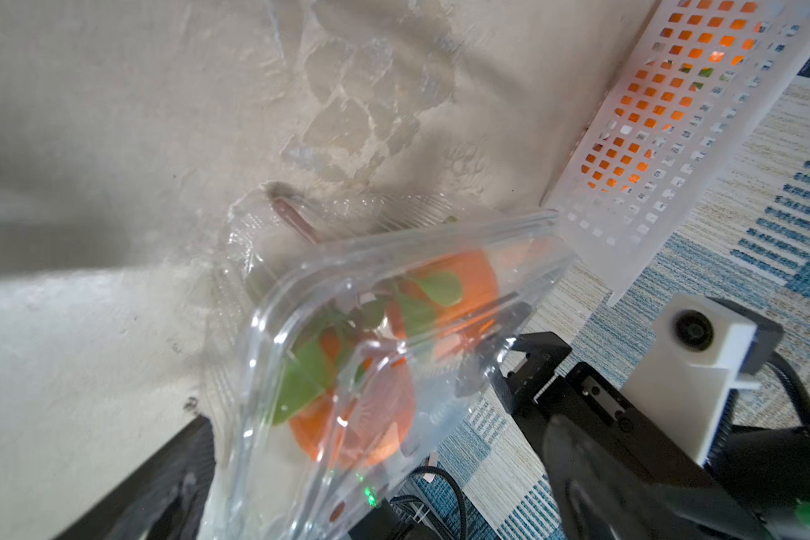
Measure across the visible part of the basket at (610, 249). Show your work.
True size ≈ 11.1 cm
Edge pixels: (638, 43), (753, 129)
Apparent size = sqrt((753 - 638)^2 + (129 - 43)^2) = 144 px
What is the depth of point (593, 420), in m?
0.230
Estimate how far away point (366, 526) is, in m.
0.430
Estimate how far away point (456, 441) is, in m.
0.719
